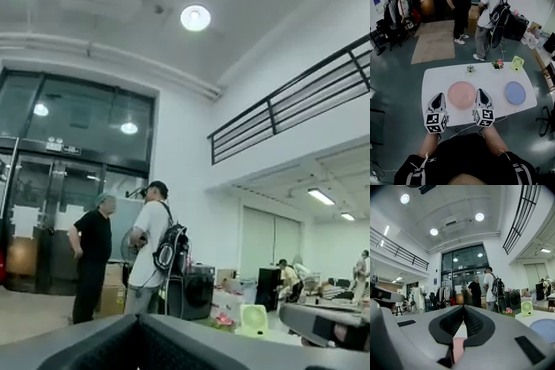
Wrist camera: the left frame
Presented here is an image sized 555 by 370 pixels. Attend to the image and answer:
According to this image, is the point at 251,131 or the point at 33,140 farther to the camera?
the point at 251,131

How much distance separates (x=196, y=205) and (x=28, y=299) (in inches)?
150.89

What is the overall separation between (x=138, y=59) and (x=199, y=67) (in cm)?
148.2

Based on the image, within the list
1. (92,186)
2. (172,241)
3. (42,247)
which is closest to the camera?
(172,241)

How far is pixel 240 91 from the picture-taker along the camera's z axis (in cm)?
441.8

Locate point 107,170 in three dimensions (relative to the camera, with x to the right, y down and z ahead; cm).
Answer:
(-158.3, -34.8, 369.0)

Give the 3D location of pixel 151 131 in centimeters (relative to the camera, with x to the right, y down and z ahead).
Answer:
(-76.7, -130.1, 453.2)

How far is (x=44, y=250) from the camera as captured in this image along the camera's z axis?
259.5 cm

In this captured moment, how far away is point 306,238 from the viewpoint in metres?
6.611

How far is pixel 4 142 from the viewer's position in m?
2.627

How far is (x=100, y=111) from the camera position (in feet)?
13.129

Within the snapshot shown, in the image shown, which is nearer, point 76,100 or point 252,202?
point 76,100

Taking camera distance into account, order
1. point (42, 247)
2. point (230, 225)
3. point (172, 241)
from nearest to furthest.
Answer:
point (172, 241) → point (42, 247) → point (230, 225)

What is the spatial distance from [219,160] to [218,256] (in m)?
2.233

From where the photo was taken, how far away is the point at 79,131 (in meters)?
3.616

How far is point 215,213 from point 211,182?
2.549 ft

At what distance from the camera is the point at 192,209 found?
418.7cm

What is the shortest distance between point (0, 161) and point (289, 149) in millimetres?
5076

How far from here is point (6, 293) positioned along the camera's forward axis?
1.872 meters

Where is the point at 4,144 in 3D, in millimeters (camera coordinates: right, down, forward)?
(-3406, -998, 2616)

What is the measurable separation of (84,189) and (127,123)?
194.0cm

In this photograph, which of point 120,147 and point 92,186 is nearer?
point 92,186

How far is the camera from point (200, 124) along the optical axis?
16.329 feet
